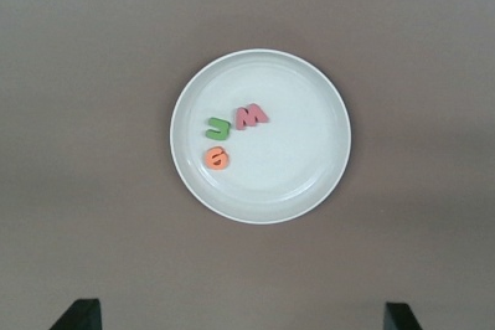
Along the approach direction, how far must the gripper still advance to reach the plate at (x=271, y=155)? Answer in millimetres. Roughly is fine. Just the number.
391
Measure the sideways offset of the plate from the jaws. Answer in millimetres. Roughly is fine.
right by 6
